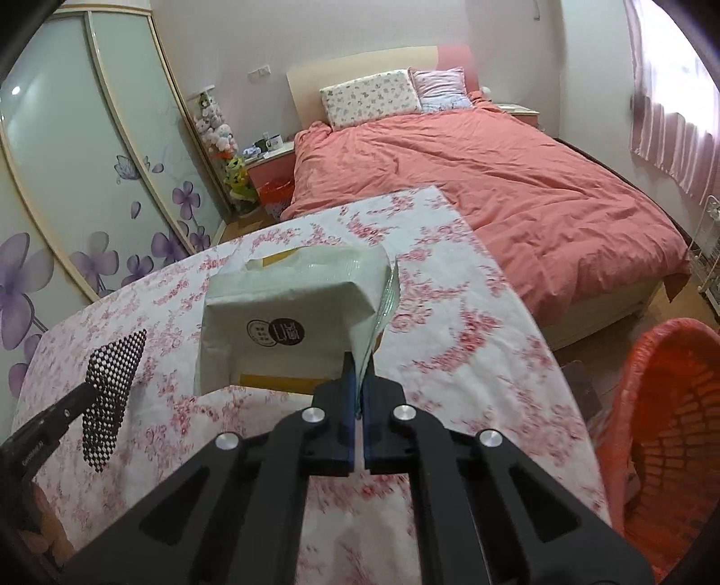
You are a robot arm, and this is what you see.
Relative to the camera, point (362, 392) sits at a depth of 0.1m.
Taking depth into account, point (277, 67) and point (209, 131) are 0.7m apart.
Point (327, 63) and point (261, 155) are 0.9m apart.
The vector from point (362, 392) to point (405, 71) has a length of 2.2m.
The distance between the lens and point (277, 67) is 1.5m.
